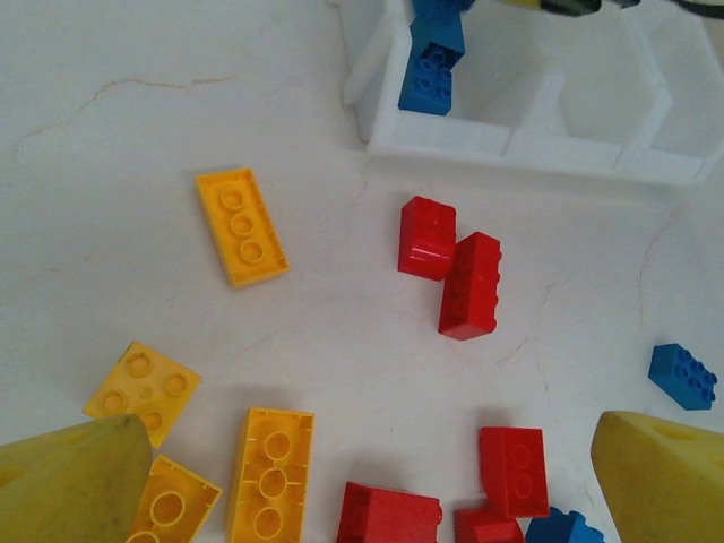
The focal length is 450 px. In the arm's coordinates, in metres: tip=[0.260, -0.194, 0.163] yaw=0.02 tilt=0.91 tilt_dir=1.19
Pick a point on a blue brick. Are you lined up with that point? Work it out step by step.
Blue brick: at (677, 372)
Going straight down, the gripper lands at: (245, 441)
Offset right in the image: about 0.328 m
Offset up in the image: about 0.046 m
Image right, in the arm's axes = (cos(yaw), sin(yaw)) = (cos(0.02), sin(0.02)) = (1.000, 0.020)
Image up, in the arm's axes = (-sin(yaw), cos(yaw)) = (-0.020, 1.000)
Move = offset right * image right + offset up * image up = 0.328 * (1.000, 0.020) + 0.046 * (-0.020, 1.000) = (0.327, 0.053) m
New position = tip + move = (0.260, -0.194) + (0.327, 0.053) = (0.587, -0.141) m
Distance to move = sqrt(0.327^2 + 0.053^2) = 0.331 m
Lined up (within 0.02 m)? 0.331 >= 0.02, so no
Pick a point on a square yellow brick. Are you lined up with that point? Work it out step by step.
Square yellow brick: at (147, 385)
Going straight down, the gripper lands at: (245, 441)
Offset right in the image: about -0.044 m
Offset up in the image: about 0.022 m
Image right, in the arm's axes = (cos(yaw), sin(yaw)) = (cos(0.02), sin(0.02)) = (1.000, 0.020)
Image up, in the arm's axes = (-sin(yaw), cos(yaw)) = (-0.020, 1.000)
Move = offset right * image right + offset up * image up = -0.044 * (1.000, 0.020) + 0.022 * (-0.020, 1.000) = (-0.044, 0.021) m
New position = tip + move = (0.260, -0.194) + (-0.044, 0.021) = (0.216, -0.173) m
Distance to move = sqrt((-0.044)^2 + 0.021^2) = 0.049 m
Lined up (within 0.02 m)? 0.049 >= 0.02, so no
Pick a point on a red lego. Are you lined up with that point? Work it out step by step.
Red lego: at (428, 234)
Going straight down, the gripper lands at: (245, 441)
Offset right in the image: about 0.103 m
Offset up in the image: about 0.122 m
Image right, in the arm's axes = (cos(yaw), sin(yaw)) = (cos(0.02), sin(0.02)) = (1.000, 0.020)
Image up, in the arm's axes = (-sin(yaw), cos(yaw)) = (-0.020, 1.000)
Move = offset right * image right + offset up * image up = 0.103 * (1.000, 0.020) + 0.122 * (-0.020, 1.000) = (0.101, 0.124) m
New position = tip + move = (0.260, -0.194) + (0.101, 0.124) = (0.361, -0.070) m
Distance to move = sqrt(0.101^2 + 0.124^2) = 0.160 m
Lined up (within 0.02 m)? 0.160 >= 0.02, so no
